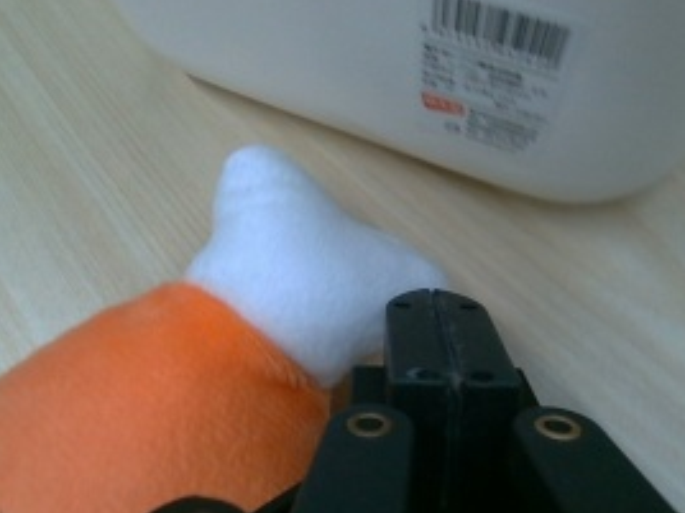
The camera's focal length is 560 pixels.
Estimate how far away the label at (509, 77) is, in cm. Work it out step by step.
Real span ≈ 2.7 cm
Edges: (423, 56), (557, 90)
Apparent span = √((557 - 423)² + (90 - 56)²) = 138 px
Depth = focal length · real span / apparent span = 560 · 2.7 / 138 = 11.0 cm
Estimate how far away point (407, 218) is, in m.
0.153
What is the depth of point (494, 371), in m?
0.079
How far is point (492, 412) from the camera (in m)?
0.076
